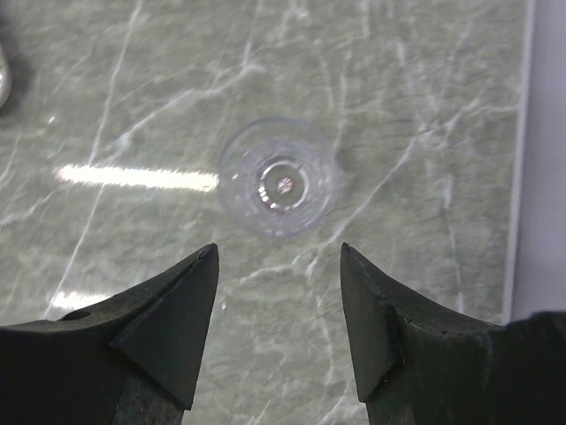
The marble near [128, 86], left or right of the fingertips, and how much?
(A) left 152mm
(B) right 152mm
A
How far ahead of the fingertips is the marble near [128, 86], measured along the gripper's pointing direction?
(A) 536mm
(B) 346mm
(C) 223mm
C
